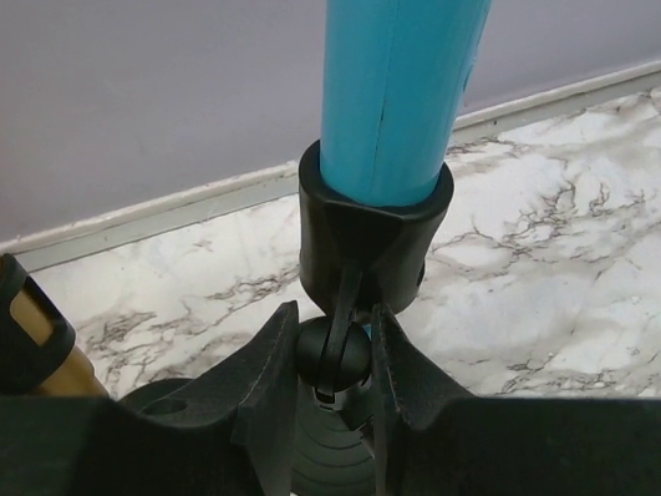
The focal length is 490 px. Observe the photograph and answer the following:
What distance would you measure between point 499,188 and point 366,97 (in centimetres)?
33.2

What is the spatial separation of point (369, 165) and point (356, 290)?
3.6 cm

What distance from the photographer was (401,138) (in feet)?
0.355

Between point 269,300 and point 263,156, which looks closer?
point 269,300

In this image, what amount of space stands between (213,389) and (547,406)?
62mm

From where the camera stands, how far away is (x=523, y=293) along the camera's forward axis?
1.166 ft

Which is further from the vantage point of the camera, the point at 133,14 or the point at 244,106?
the point at 244,106

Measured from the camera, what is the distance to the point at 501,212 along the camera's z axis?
1.288 ft

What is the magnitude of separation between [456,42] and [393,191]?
0.125 feet

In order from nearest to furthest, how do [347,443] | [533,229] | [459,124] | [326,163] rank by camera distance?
[326,163]
[347,443]
[533,229]
[459,124]

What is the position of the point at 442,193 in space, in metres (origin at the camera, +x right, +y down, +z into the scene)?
(0.030, -0.014, 0.128)

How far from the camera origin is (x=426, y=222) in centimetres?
12.5

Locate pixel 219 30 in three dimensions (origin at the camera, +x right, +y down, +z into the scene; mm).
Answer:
(-73, -143, 326)

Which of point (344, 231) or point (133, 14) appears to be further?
point (133, 14)

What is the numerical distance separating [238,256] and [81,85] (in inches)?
6.32

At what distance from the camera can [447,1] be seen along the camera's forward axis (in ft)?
0.281

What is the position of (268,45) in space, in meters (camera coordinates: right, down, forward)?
(-0.043, -0.142, 0.344)

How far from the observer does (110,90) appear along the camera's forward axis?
1.118ft

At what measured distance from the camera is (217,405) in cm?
7.5

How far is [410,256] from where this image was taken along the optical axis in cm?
13.3

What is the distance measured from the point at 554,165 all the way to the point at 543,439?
0.428 m

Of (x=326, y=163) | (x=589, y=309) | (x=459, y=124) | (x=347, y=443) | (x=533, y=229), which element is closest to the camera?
(x=326, y=163)

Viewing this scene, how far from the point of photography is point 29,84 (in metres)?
0.322
